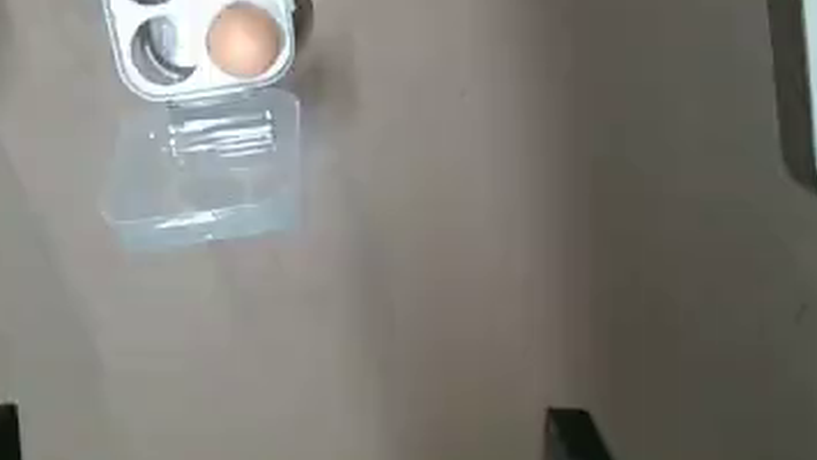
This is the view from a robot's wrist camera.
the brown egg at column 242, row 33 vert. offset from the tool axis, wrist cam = 62 millimeters up
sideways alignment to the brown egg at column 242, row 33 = 47 millimeters left
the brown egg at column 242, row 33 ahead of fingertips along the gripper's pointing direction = 337 millimeters
